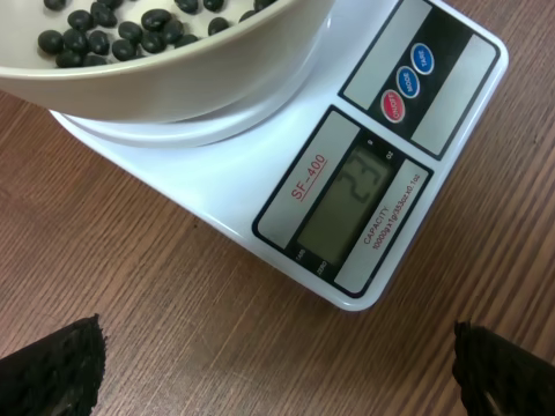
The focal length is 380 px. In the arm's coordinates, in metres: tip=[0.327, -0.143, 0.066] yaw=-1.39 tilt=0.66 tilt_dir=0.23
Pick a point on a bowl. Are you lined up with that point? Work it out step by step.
Bowl: at (148, 80)
Where the gripper would land if lowered straight down: (292, 317)
Gap right in the picture ≈ -0.031 m
Gap up in the picture ≈ 0.062 m
Picture right, in the arm's axes = (cos(yaw), sin(yaw)) = (cos(-1.39), sin(-1.39)) = (0.180, -0.984)
Picture up, in the arm's axes = (-sin(yaw), cos(yaw)) = (0.984, 0.180)
Move = gap right × picture right + gap up × picture up = -0.031 × (0.180, -0.984) + 0.062 × (0.984, 0.180) = (0.055, 0.042) m
Goal = tip + move = (0.327, -0.143) + (0.055, 0.042) = (0.382, -0.101) m
Length of the move = √(0.055² + 0.042²) = 0.069 m
Lined up (within 0.02 m)? 0.069 ≥ 0.02, so no
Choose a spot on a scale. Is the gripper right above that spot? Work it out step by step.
Scale: at (350, 202)
Where the gripper would land if lowered straight down: (292, 317)
Gap right in the picture ≈ 0.025 m
Gap up in the picture ≈ 0.050 m
Picture right, in the arm's axes = (cos(yaw), sin(yaw)) = (cos(-1.39), sin(-1.39)) = (0.180, -0.984)
Picture up, in the arm's axes = (-sin(yaw), cos(yaw)) = (0.984, 0.180)
Move = gap right × picture right + gap up × picture up = 0.025 × (0.180, -0.984) + 0.050 × (0.984, 0.180) = (0.054, -0.016) m
Goal = tip + move = (0.327, -0.143) + (0.054, -0.016) = (0.381, -0.159) m
Length of the move = √(0.054² + (-0.016)²) = 0.056 m
Lined up (within 0.02 m)? 0.056 ≥ 0.02, so no
